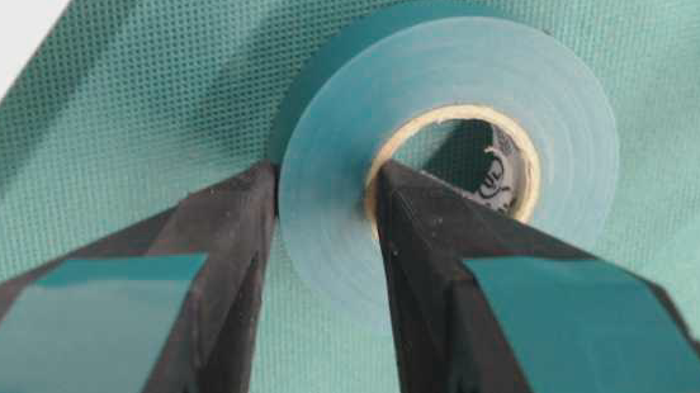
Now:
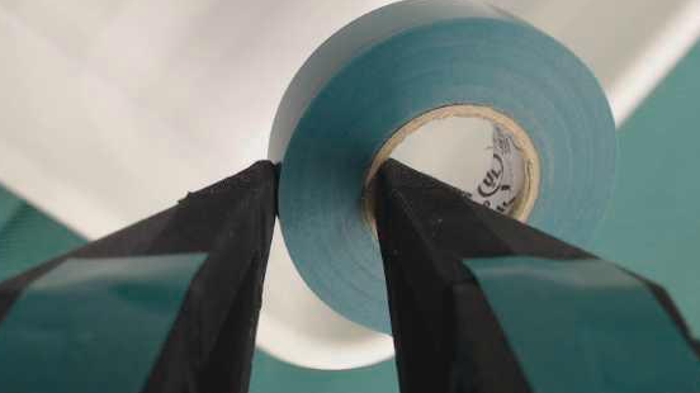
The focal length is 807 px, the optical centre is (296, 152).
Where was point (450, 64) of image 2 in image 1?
moved
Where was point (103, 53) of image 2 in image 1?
out of view
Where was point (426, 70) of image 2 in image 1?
moved
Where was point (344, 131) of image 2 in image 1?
moved
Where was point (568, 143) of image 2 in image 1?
moved
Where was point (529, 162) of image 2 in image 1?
moved
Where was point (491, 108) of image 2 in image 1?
moved
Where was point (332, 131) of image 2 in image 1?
moved
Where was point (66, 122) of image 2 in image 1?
out of view
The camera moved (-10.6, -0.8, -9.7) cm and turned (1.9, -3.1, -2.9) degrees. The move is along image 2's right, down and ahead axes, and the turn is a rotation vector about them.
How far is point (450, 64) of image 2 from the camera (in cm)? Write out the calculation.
Same point in image 1: it moved, so can't triangulate
Estimated depth ≈ 12.8 cm
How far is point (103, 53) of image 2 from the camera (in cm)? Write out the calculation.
Same point in image 1: out of view, so can't triangulate
Estimated depth ≈ 23.1 cm
